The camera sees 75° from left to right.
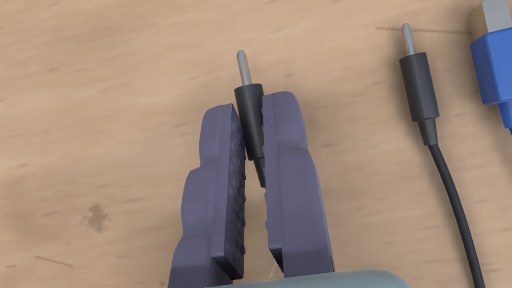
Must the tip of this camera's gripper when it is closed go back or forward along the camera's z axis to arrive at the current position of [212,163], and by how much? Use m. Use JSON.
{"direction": "back", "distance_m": 0.021}

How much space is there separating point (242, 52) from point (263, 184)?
0.047 meters

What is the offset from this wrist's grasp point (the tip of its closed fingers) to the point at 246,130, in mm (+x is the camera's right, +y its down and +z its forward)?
(-7, 6, -2)

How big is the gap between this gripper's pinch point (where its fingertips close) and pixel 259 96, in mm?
6

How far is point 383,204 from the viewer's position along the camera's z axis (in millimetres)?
142

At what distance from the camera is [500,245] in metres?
0.134

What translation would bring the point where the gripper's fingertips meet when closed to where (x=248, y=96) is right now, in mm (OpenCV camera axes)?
(-6, -5, -3)

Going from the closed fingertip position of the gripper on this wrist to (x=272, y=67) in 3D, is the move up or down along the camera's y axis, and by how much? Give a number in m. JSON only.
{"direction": "up", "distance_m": 0.023}

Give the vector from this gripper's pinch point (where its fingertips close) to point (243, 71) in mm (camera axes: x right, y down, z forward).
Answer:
(-8, -15, 0)

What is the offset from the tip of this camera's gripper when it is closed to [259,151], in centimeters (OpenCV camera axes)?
(-0.2, 1.4, -0.4)

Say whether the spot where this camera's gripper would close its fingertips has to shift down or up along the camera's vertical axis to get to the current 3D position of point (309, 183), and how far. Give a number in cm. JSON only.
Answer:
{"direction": "down", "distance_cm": 2.1}

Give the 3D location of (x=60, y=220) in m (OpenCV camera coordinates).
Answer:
(-0.101, 0.039, 0.172)

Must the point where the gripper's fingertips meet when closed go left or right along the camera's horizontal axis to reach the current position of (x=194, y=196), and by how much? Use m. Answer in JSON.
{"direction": "left", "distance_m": 0.020}

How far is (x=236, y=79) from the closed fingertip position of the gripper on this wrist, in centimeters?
4.2

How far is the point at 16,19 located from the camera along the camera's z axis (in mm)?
177

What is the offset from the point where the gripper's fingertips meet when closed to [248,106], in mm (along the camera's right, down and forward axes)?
(-6, -2, -3)

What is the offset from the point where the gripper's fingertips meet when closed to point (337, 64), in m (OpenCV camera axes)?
(0.032, -0.023, 0.027)

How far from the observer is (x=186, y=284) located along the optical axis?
7.4 centimetres
